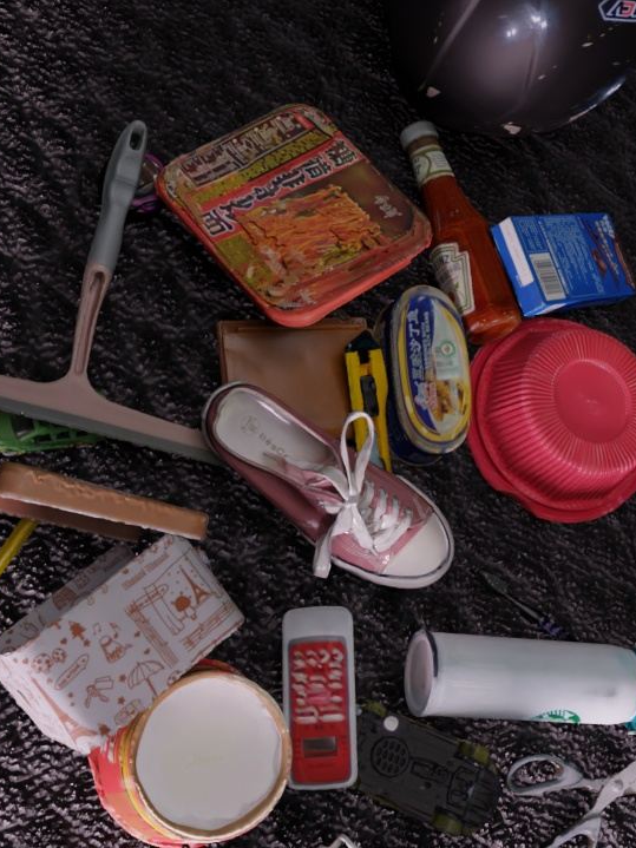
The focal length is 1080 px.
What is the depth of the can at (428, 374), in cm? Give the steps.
Endpoints: (413, 286), (436, 461)
Actual span: about 15.0 cm
Apparent span = sqrt((436 - 413)^2 + (461 - 286)^2) = 177 px
Depth = focal length * actual span / apparent span = 1080 * 15.0 / 177 = 91.5 cm
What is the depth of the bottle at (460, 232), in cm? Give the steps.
Endpoints: (412, 122), (496, 339)
Actual span: about 20.6 cm
Apparent span = sqrt((496 - 412)^2 + (339 - 122)^2) = 233 px
Depth = focal length * actual span / apparent span = 1080 * 20.6 / 233 = 95.5 cm
